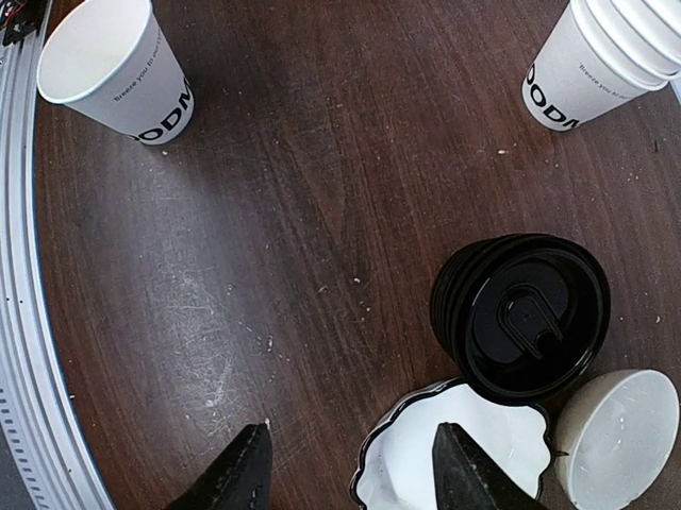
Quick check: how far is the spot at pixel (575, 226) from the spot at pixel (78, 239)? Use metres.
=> 0.417
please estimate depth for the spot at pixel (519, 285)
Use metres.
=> 0.173
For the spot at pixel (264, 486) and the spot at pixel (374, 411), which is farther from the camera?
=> spot at pixel (374, 411)
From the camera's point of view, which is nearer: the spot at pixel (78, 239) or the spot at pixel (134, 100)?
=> spot at pixel (134, 100)
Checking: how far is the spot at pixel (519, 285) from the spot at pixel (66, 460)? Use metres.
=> 0.403
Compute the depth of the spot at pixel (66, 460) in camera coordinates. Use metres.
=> 0.230
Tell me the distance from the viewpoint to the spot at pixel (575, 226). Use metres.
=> 0.256
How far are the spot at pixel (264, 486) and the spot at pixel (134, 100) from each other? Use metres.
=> 0.216
